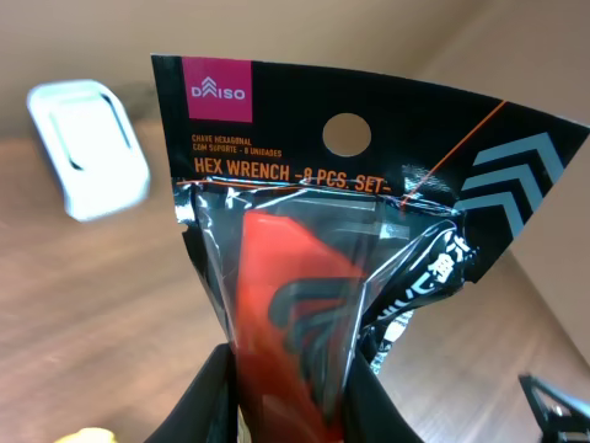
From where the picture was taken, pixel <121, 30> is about 0.425m away.
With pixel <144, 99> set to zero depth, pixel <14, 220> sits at -0.140m.
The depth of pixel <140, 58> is 0.477m.
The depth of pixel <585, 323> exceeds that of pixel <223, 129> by 0.757m.
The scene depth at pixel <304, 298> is 0.090m.
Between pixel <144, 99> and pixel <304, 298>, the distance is 0.537m.
